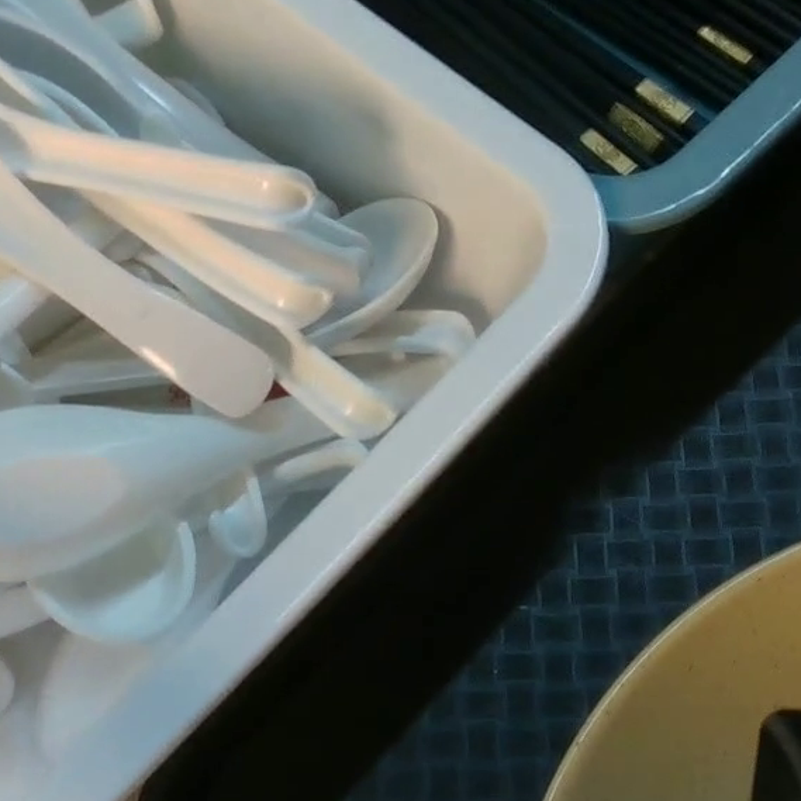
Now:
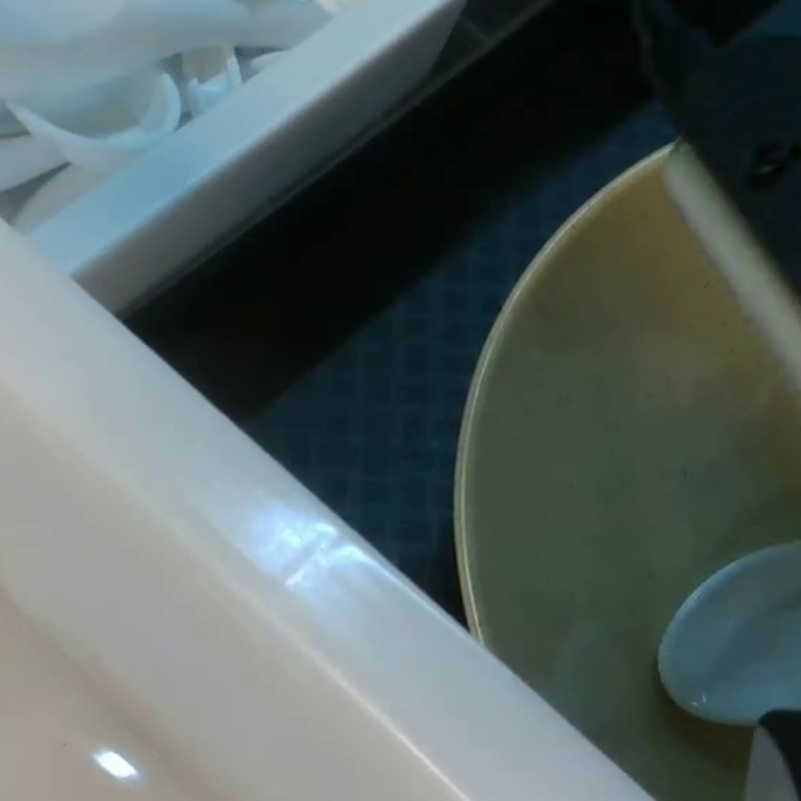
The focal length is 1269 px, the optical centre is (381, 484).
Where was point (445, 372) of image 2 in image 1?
[512, 755]
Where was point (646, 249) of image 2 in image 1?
[698, 700]
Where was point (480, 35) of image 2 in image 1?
hidden
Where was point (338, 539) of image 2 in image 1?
out of view
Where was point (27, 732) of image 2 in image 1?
out of view
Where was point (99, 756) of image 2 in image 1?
out of view
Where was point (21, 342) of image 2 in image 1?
out of view
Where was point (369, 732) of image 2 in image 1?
out of view
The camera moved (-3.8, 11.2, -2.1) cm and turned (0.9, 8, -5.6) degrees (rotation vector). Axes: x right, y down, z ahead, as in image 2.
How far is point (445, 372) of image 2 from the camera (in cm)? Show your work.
Same point in image 1: (512, 755)
Lens distortion: small
Without the rotation = (512, 755) rotated by (-0.9, -8, 5.6) degrees = (307, 778)
Shift in y = 778 − 372 = 406 px
Pixels from centre = 778 − 484 = 294 px
Depth = (focal length × move down − pixels from centre × move ahead) ÷ shift = (1269 × 11.2 − 294 × (-2.1)) ÷ 406 = (14212.8 − (-617.4)) ÷ 406 = 14830.2 ÷ 406 = 36.5 cm
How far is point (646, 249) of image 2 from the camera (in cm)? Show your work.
Same point in image 1: (698, 700)
Lens distortion: small
Without the rotation = (698, 700) rotated by (-0.9, -8, 5.6) degrees = (493, 736)
Shift in y = 736 − 249 = 487 px
Pixels from centre = 736 − 484 = 252 px
Depth = (focal length × move down − pixels from centre × move ahead) ÷ shift = (1269 × 11.2 − 252 × (-2.1)) ÷ 487 = (14212.8 − (-529.2)) ÷ 487 = 14742 ÷ 487 = 30.3 cm
